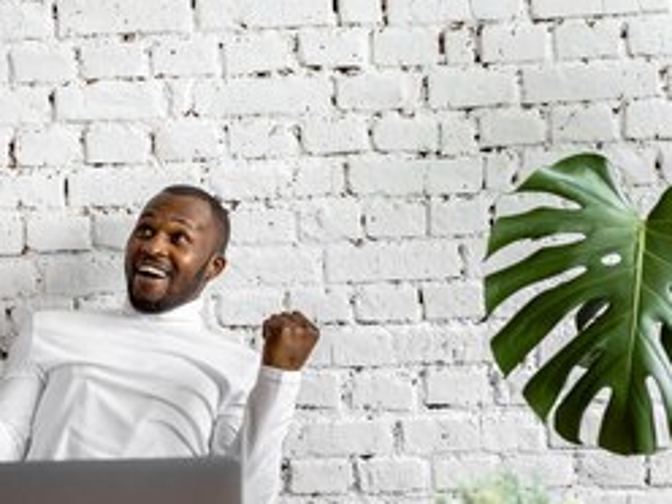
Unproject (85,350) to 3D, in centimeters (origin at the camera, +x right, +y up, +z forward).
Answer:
(-45, -18, 276)

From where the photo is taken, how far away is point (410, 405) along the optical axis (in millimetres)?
2962

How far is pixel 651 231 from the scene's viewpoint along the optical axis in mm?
2322

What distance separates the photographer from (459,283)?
9.69ft

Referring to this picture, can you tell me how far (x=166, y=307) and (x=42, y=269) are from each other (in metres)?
0.29

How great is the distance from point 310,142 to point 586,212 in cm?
72

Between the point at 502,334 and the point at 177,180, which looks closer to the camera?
the point at 502,334

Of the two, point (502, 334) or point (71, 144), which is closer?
point (502, 334)

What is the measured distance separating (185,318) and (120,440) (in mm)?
249

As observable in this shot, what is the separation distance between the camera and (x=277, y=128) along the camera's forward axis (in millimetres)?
2899

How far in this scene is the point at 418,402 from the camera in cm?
296

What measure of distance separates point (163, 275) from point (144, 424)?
28cm

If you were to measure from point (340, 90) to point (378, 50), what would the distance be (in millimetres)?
104

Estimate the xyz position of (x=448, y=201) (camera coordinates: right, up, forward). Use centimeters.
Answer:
(21, 9, 294)

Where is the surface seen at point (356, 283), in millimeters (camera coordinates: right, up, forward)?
(37, -59, 2935)

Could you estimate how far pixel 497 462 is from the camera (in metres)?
2.99

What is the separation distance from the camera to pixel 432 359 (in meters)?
2.96

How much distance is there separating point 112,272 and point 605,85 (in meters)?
0.99

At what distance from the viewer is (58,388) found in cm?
276

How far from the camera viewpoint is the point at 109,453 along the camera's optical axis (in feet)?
8.98
